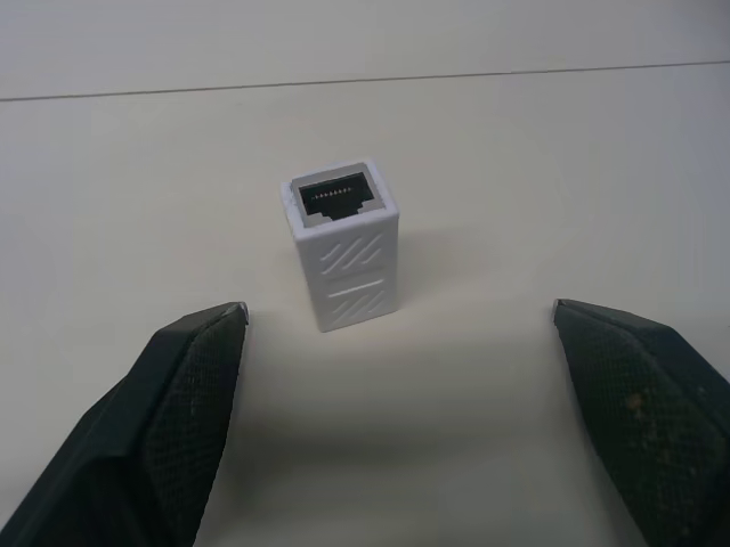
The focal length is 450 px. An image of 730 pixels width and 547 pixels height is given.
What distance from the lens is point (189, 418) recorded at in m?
0.068

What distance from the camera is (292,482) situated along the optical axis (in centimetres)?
8.7

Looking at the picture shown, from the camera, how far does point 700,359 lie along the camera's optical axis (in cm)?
6.6

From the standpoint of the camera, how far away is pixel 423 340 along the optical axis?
0.342 ft

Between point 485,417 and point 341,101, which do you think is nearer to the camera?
point 485,417

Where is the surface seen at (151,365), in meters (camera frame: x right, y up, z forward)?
(-0.032, -0.013, 0.067)

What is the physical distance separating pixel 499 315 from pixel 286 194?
5.6 cm

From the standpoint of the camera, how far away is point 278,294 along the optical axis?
11.3 centimetres

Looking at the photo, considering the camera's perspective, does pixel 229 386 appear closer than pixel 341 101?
Yes

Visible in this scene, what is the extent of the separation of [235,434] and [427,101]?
0.128 m

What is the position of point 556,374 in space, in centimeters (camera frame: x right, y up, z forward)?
(4.3, -2.2, 10.0)

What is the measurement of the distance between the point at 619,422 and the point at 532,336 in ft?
0.110

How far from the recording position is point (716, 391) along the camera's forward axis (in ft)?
0.198

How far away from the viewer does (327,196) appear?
0.092m

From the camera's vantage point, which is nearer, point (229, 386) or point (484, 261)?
point (229, 386)

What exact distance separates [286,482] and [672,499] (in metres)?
0.064

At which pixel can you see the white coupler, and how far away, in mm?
[340,246], 88 mm

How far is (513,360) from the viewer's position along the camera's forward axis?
10.2 centimetres
